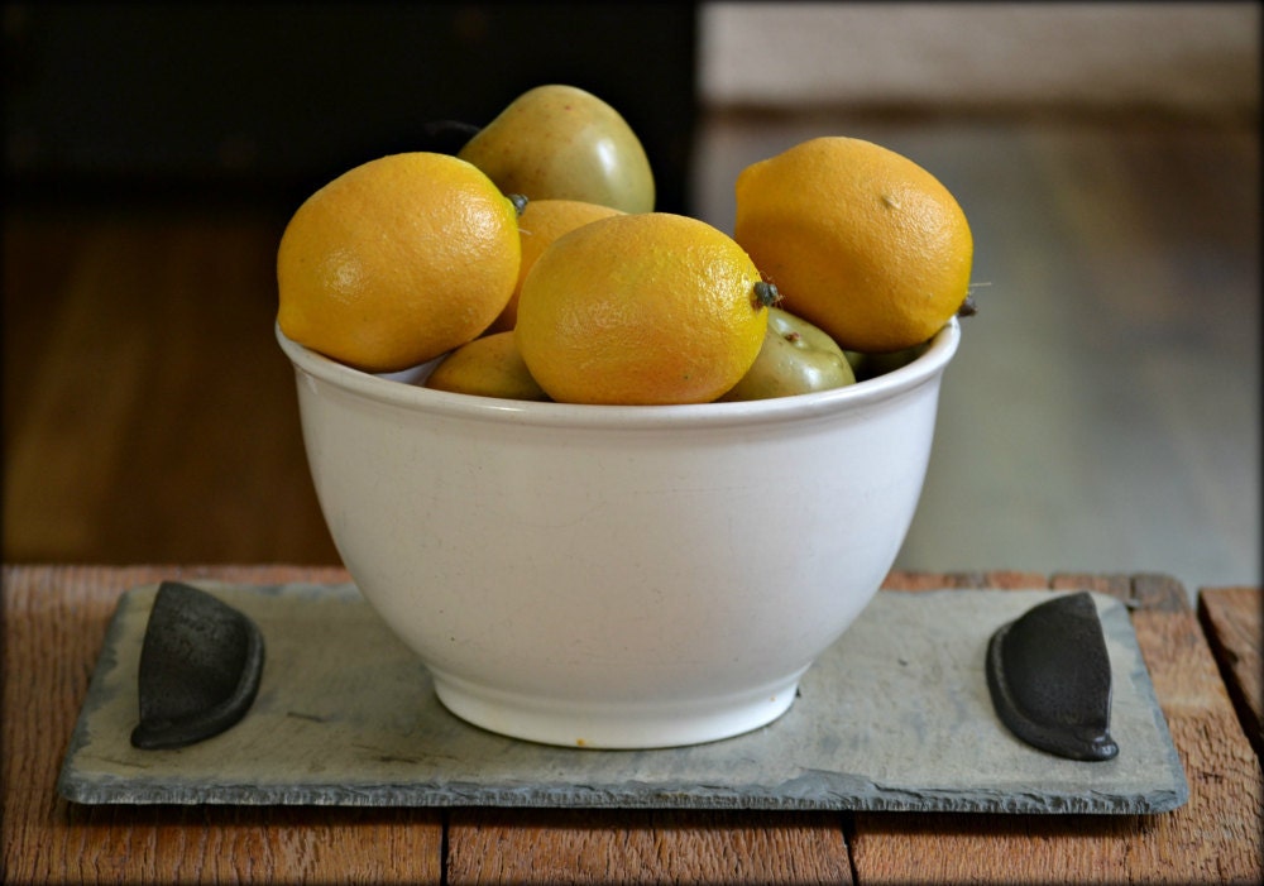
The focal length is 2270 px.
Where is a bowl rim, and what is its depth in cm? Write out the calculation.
Position in the image: (618, 417)
Endpoints: (295, 367), (937, 377)
Apparent size = √((937 − 295)² + (377 − 367)²) = 642 px
True size ≈ 20.7 cm
Depth = focal length × true size / apparent size = 2270 × 20.7 / 642 = 73.2 cm
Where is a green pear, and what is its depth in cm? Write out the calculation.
Position in the image: (563, 149)
Endpoints: (474, 134), (651, 172)
Apparent size = √((651 − 474)² + (172 − 134)²) = 181 px
True size ≈ 6.9 cm
Depth = focal length × true size / apparent size = 2270 × 6.9 / 181 = 86.5 cm
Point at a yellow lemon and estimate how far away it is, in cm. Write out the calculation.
Position in the image: (641, 311)
Endpoints: (517, 324), (772, 298)
Apparent size = √((772 − 517)² + (324 − 298)²) = 256 px
True size ≈ 8.2 cm
Depth = focal length × true size / apparent size = 2270 × 8.2 / 256 = 72.7 cm
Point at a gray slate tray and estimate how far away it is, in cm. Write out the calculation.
Position in the image: (802, 757)
Endpoints: (81, 727), (1166, 727)
Apparent size = 1166 − 81 = 1085 px
True size ≈ 38.5 cm
Depth = focal length × true size / apparent size = 2270 × 38.5 / 1085 = 80.5 cm
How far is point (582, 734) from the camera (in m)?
0.808
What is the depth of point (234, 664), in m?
0.848
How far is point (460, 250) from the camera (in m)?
0.750
